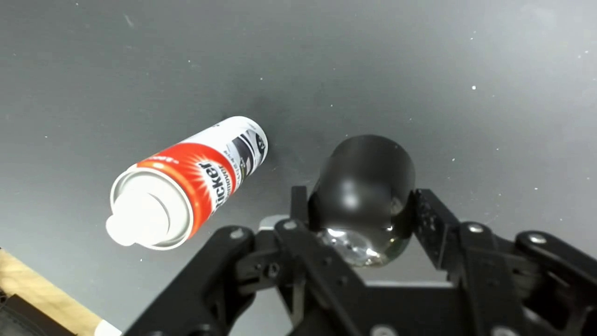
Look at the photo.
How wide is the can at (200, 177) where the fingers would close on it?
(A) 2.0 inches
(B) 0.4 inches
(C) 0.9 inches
A
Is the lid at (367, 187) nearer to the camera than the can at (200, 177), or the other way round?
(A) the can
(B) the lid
B
